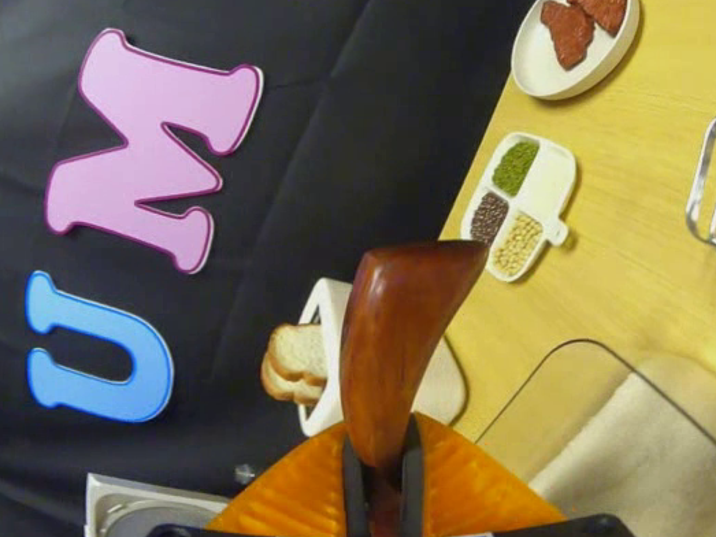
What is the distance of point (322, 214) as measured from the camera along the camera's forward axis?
68.2 cm

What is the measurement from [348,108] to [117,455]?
2.967 ft

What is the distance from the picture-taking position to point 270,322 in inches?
29.24

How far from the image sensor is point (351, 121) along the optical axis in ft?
2.075

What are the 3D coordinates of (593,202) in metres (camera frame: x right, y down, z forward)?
(0.212, -0.063, 0.347)

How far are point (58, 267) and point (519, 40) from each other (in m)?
0.825

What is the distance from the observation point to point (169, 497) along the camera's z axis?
0.437 meters

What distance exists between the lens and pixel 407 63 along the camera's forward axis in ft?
2.003

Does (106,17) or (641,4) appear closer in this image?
(641,4)

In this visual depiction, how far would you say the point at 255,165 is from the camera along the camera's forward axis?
2.088ft

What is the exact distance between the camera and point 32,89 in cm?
50.6

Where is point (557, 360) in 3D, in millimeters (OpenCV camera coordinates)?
(173, 96, 347)

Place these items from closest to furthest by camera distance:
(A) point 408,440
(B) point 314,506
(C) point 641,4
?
(B) point 314,506 < (A) point 408,440 < (C) point 641,4

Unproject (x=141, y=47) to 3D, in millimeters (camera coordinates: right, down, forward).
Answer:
(-339, -371, 525)

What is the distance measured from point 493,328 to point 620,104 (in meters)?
0.292

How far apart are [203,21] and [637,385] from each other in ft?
2.388

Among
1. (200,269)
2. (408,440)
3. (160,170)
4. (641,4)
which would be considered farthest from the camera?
(200,269)

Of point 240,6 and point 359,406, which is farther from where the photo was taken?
point 240,6

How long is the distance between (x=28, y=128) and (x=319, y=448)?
2.441 feet

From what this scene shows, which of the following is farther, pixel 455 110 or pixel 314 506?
pixel 455 110

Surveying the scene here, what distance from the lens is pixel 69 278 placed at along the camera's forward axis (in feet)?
2.116

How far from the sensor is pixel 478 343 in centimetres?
47.5

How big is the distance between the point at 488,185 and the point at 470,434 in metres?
0.334
